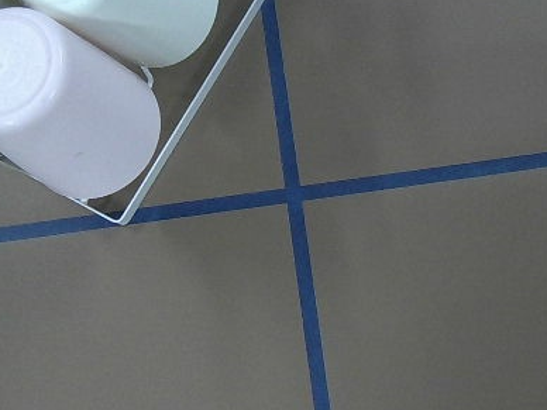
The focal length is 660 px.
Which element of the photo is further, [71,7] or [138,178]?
[138,178]

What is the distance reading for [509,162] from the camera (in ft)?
1.363

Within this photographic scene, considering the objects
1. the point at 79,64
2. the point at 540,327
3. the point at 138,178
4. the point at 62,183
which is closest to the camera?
the point at 79,64

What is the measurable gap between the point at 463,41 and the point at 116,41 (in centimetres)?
23.0

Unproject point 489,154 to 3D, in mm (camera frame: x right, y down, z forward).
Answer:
(140, -33, 417)

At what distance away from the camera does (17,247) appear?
0.433 metres

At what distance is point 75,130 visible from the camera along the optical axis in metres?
0.291

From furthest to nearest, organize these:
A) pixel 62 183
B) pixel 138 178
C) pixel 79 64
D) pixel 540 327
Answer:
pixel 138 178, pixel 540 327, pixel 62 183, pixel 79 64

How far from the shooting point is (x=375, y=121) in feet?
1.398

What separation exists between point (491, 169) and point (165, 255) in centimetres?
21.7

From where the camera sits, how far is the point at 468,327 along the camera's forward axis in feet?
1.323

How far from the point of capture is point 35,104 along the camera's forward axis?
0.273 m

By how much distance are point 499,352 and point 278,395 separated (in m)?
0.140

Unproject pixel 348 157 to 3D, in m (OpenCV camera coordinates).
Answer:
(0.049, -0.031, 0.424)

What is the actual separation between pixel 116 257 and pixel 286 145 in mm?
131

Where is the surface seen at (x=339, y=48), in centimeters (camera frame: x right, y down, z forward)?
(4.4, -10.4, 43.5)

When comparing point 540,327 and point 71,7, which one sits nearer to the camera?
point 71,7

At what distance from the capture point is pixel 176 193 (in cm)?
43.0

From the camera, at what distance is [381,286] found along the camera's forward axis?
1.349ft

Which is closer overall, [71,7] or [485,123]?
[71,7]

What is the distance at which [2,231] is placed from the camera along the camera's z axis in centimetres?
43.5

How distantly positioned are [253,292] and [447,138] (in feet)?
0.525

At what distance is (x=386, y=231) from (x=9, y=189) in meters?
0.247
